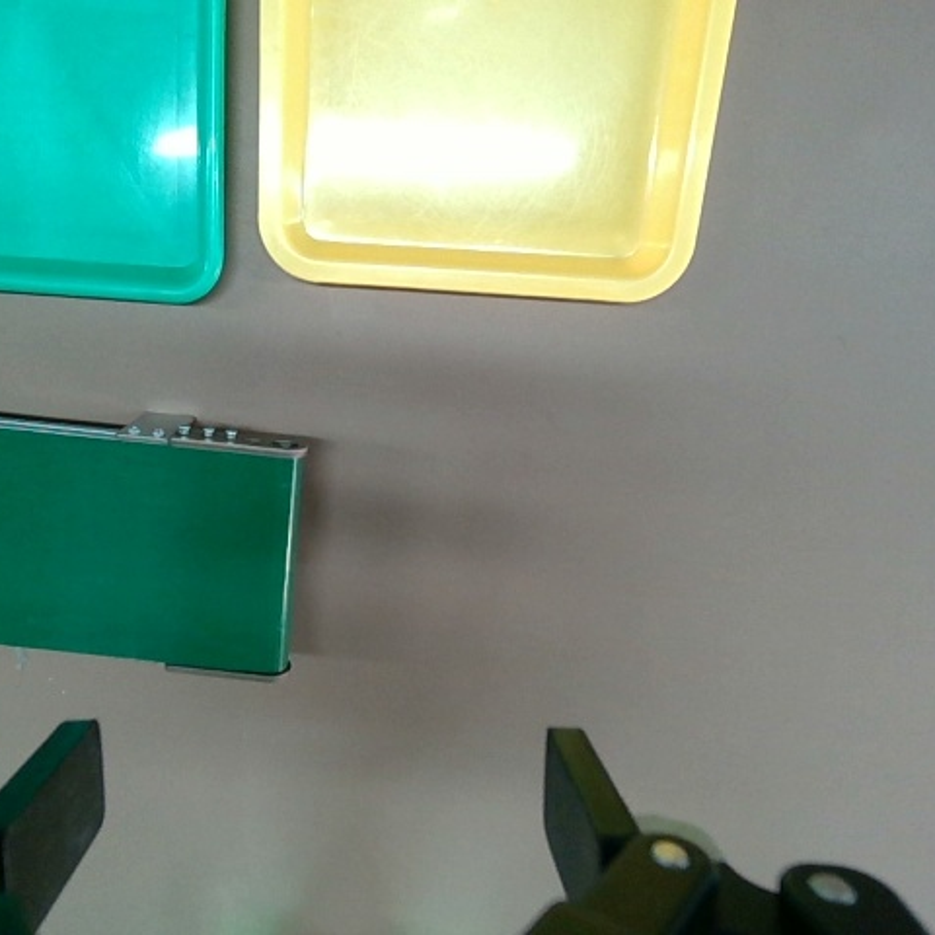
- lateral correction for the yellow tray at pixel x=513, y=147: Right.
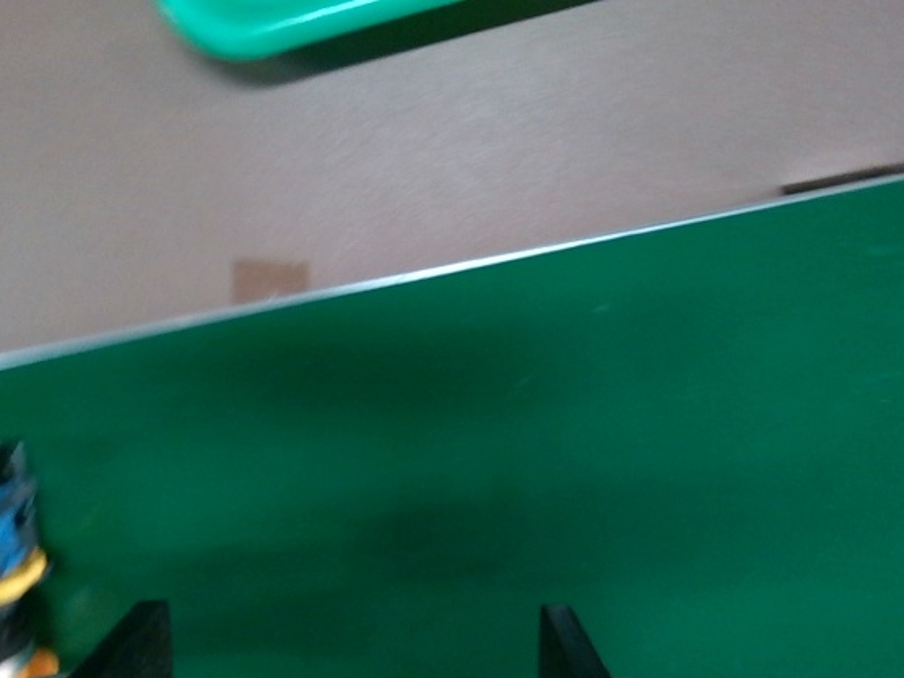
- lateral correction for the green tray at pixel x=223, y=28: Left.
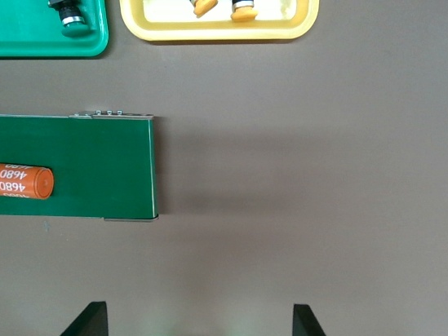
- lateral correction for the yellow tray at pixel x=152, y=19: Left.
